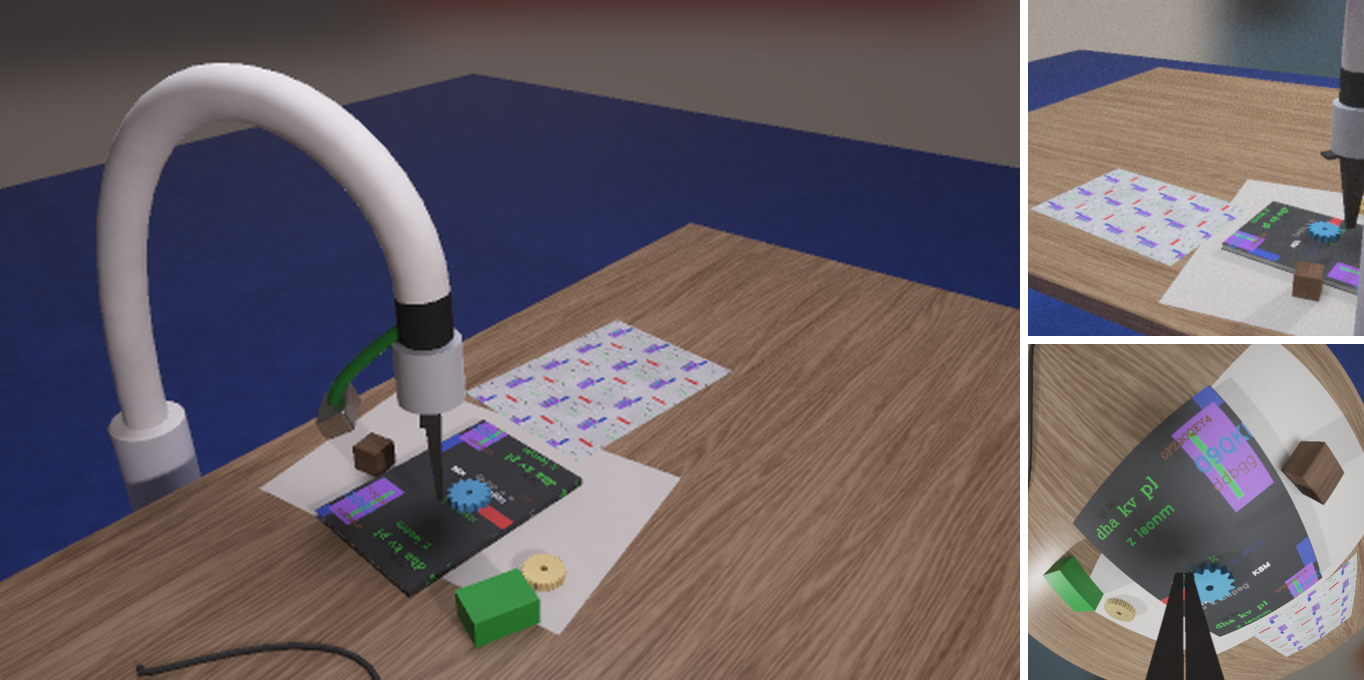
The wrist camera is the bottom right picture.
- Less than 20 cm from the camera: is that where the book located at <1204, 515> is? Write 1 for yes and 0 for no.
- 1
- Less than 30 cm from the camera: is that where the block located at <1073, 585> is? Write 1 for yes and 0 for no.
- 1
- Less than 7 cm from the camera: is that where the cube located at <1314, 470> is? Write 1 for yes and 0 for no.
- 0
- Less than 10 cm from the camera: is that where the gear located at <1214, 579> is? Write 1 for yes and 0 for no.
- 0
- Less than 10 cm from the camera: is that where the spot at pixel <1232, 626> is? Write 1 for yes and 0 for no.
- 0
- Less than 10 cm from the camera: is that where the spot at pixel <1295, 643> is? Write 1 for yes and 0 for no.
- 0
